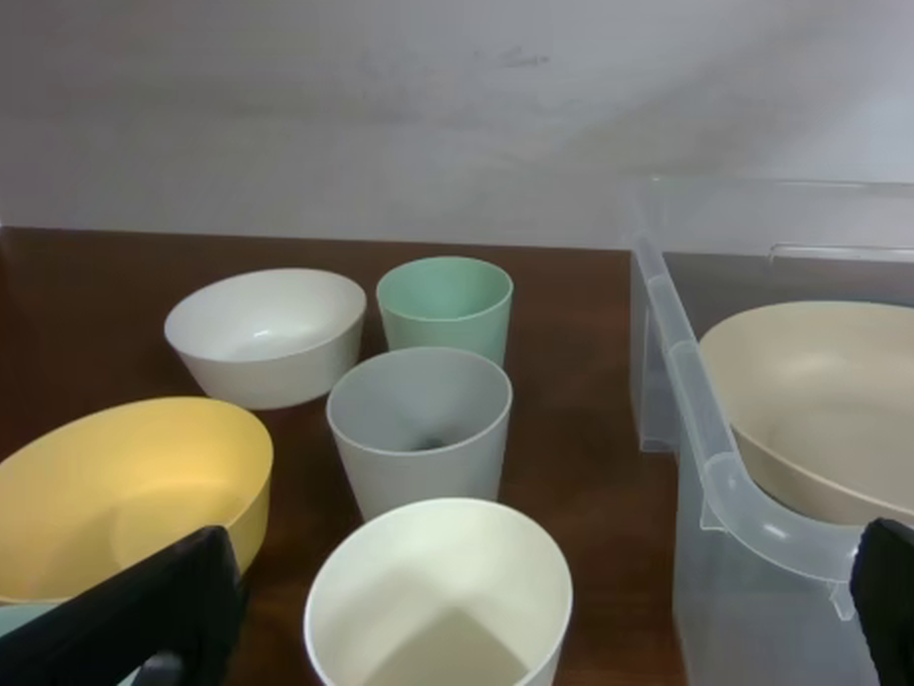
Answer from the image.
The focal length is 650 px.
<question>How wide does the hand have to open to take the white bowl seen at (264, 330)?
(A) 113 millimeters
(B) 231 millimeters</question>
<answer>A</answer>
